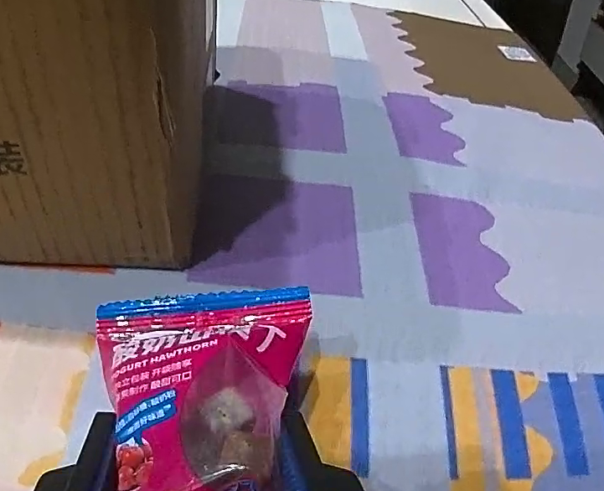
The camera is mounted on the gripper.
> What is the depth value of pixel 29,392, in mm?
About 137 mm.
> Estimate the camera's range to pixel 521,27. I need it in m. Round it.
About 2.71 m.
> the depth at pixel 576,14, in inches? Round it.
About 82 in.
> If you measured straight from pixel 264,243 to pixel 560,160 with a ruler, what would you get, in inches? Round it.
About 7 in.
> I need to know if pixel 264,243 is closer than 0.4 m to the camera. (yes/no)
Yes.
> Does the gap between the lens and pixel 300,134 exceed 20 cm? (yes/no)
Yes.
